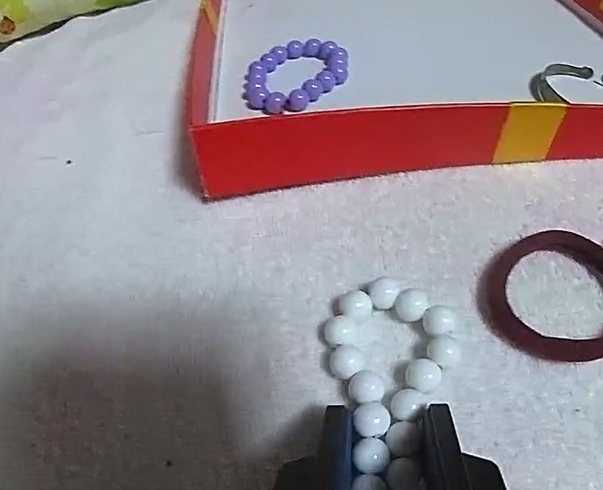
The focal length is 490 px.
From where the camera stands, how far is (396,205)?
0.173m

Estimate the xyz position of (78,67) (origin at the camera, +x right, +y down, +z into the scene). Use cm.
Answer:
(-15.3, -12.1, 29.1)

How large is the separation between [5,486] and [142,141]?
0.157 m

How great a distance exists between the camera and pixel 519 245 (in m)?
0.154

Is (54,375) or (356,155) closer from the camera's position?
(54,375)

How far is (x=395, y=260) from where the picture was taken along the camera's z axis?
0.157 meters

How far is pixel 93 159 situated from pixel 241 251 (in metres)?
0.101

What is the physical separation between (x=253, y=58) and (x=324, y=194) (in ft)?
0.378

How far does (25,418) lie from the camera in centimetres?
13.1

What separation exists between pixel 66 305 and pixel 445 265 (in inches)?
5.17

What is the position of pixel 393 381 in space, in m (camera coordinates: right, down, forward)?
(0.025, 0.038, 0.129)

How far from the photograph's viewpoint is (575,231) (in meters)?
0.158

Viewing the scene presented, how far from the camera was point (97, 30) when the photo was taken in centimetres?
33.6

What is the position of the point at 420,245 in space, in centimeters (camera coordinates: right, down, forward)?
(4.0, 0.0, 16.0)

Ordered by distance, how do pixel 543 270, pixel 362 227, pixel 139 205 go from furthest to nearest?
1. pixel 139 205
2. pixel 362 227
3. pixel 543 270

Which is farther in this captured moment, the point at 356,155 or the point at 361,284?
the point at 356,155

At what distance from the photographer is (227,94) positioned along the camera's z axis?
0.748 feet

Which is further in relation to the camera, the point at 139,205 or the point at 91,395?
the point at 139,205

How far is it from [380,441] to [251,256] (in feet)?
0.248

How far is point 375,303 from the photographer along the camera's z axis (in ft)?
0.481

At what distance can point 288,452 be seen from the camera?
0.120m

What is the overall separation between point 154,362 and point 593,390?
0.432 feet

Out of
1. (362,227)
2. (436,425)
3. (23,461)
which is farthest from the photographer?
(362,227)
